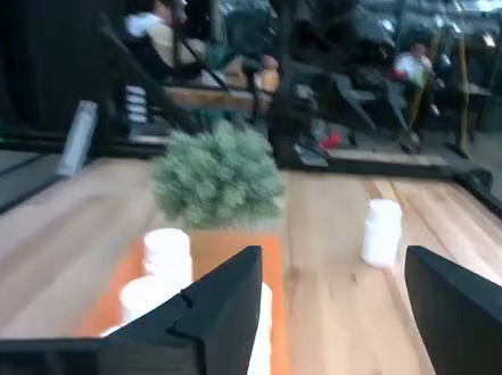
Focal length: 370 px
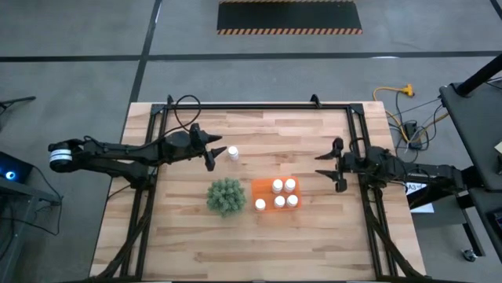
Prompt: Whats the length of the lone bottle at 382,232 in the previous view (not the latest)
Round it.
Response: Around 8 cm

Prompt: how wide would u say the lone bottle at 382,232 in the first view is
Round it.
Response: Around 4 cm

